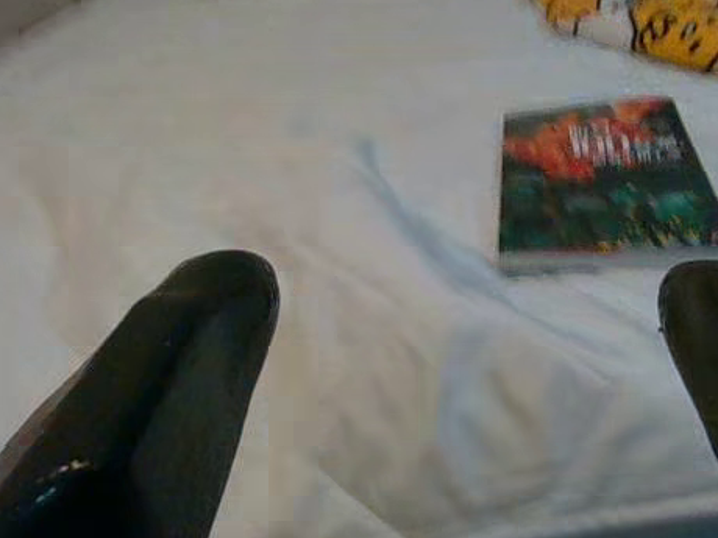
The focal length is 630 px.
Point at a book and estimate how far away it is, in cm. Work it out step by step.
Pixel: (607, 181)
Opposite edges: (499, 195), (706, 173)
Size in the image = sqrt((706 - 499)^2 + (195 - 173)^2) = 208 px
Actual size: about 14.1 cm
Depth = focal length * actual size / size in the image = 630 * 14.1 / 208 = 42.7 cm
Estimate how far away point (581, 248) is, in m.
0.377
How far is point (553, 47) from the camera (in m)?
0.702
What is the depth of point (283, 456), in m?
0.297
